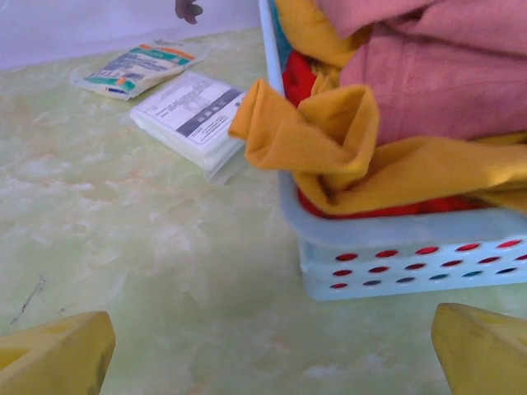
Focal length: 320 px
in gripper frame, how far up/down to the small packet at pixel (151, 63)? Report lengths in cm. 6.0 up
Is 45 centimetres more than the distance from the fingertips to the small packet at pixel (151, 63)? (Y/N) Y
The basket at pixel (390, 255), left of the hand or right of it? right
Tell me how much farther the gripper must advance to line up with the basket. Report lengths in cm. 3.0
